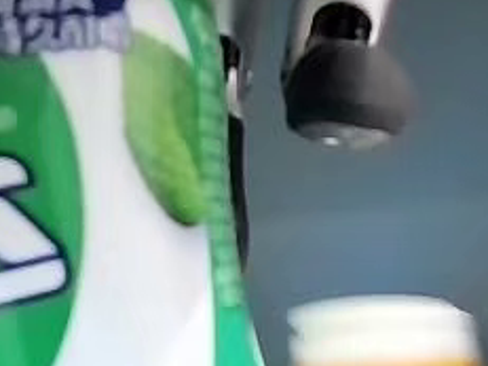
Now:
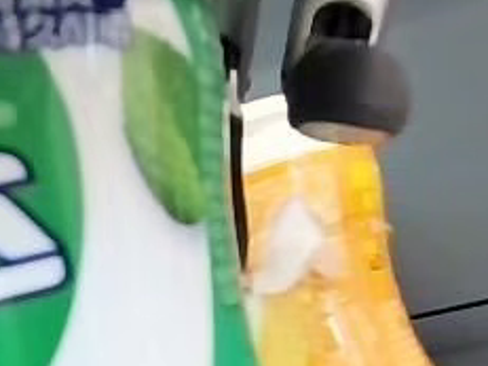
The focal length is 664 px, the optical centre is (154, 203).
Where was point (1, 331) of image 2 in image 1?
moved
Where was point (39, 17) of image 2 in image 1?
moved
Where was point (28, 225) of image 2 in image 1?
moved
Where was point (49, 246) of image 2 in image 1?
moved
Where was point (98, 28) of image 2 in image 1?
moved
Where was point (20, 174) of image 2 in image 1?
moved
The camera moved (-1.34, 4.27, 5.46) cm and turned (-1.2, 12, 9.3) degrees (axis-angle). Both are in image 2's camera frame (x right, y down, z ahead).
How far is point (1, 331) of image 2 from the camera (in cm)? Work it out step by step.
Same point in image 1: it moved, so can't triangulate
Depth by eye ≈ 6.0 cm
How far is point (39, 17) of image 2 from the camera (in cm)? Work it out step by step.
Same point in image 1: it moved, so can't triangulate
Depth by eye ≈ 6.2 cm
